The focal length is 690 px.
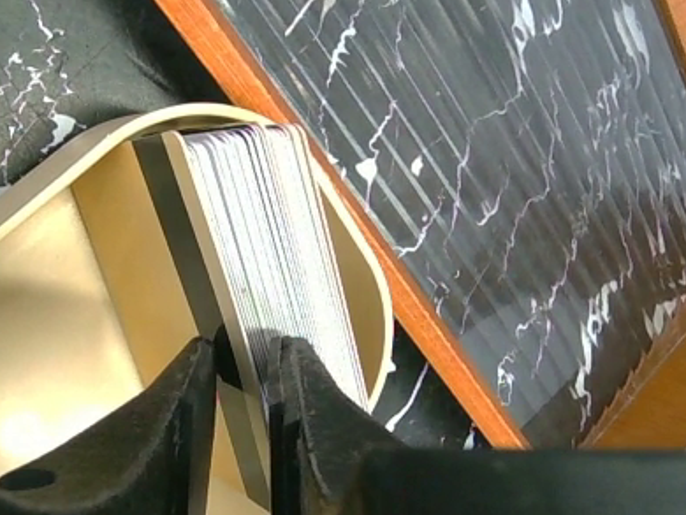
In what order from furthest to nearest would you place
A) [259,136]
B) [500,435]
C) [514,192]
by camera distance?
[514,192]
[500,435]
[259,136]

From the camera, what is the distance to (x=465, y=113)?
24.9 centimetres

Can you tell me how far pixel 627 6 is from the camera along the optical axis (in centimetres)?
27.9

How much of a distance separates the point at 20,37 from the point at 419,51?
0.126 metres

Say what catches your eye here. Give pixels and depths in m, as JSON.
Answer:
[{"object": "tan oval tray", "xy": [16, 319], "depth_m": 0.169}]

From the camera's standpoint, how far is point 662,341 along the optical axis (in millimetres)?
329

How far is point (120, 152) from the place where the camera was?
145 millimetres

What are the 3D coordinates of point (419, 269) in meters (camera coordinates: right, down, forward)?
(0.026, 0.004, 0.247)

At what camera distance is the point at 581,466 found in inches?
1.39

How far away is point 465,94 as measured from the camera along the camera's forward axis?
247mm

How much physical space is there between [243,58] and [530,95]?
0.135 meters

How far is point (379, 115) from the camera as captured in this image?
0.749 ft

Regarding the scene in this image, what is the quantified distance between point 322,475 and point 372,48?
0.574 feet

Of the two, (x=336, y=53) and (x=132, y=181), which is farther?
(x=336, y=53)

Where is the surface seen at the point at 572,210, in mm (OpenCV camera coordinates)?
(92, -19, 288)

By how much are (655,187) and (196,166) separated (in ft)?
0.797

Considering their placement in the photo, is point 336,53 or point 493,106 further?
point 493,106

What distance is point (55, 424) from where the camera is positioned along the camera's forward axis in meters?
0.179
